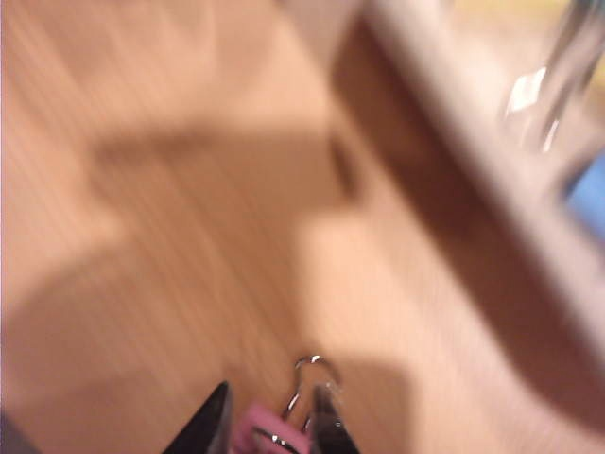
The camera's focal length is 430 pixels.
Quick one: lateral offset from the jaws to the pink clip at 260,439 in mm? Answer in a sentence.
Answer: Measured sideways from the fingers, the position of the pink clip at 260,439 is 5 mm to the left.
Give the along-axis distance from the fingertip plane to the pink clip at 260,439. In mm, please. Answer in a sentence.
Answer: The remaining forward travel before the fingers are even with the pink clip at 260,439 is 11 mm.
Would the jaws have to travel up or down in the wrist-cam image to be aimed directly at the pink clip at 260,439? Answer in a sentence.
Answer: From the wrist cam's viewpoint, getting the tool on the pink clip at 260,439 means going down.
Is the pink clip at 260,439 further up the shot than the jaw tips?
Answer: No.
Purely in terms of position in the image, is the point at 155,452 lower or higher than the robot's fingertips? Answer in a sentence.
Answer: The point at 155,452 is lower in the image.
